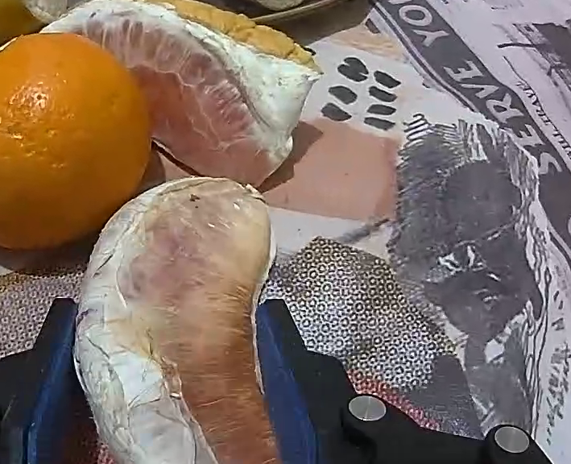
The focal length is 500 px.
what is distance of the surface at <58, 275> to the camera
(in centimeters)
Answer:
12.8 cm
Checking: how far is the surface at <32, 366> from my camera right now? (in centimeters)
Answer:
8.4 cm
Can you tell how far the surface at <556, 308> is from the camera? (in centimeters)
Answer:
13.1 cm
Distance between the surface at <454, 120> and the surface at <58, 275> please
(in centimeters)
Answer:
14.0 cm
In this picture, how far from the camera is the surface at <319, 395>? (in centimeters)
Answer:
8.7 cm
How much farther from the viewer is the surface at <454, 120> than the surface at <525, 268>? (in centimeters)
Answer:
3.2 cm
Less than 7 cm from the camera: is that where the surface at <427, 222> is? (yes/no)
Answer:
no
